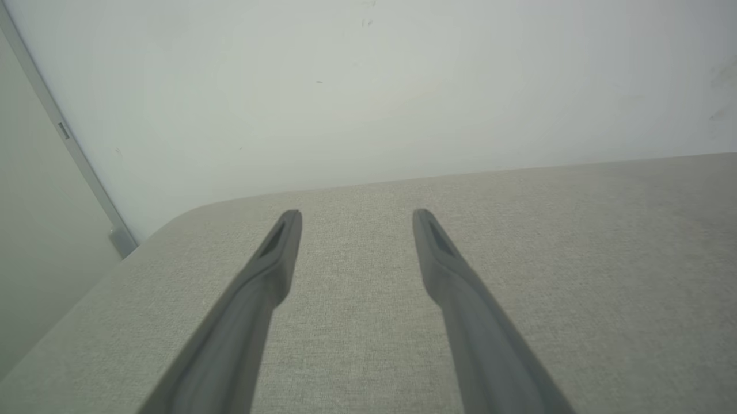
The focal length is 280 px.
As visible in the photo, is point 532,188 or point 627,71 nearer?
point 532,188

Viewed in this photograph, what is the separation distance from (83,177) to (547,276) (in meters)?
0.98

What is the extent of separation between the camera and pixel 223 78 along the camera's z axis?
0.58 metres

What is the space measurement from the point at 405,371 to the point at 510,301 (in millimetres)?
106

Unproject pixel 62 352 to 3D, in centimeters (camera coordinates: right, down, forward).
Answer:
(-30.3, 15.4, 25.5)

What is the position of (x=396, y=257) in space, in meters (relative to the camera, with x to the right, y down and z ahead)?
(0.030, 0.063, 0.298)

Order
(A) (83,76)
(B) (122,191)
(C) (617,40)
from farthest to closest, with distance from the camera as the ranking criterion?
1. (B) (122,191)
2. (A) (83,76)
3. (C) (617,40)

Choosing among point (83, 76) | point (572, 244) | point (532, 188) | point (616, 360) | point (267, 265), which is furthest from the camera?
point (83, 76)

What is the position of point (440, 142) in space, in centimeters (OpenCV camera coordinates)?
(16.0, -12.2, 61.8)

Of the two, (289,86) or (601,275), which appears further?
(289,86)

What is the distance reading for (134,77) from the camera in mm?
582

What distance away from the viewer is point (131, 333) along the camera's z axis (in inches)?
10.24

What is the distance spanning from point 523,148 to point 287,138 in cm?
52.7

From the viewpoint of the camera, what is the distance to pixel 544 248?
0.919ft

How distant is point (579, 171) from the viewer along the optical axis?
0.43m

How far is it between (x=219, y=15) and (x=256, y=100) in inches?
6.51

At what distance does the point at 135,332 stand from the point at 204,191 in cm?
51.4

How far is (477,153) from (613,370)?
1.649 feet

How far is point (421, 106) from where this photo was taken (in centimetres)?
58.5

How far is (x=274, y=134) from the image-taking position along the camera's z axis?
62.8 centimetres

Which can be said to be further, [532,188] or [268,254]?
[532,188]

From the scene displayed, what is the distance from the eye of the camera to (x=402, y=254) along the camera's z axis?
11.86 inches

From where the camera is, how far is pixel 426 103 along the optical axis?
58.2cm
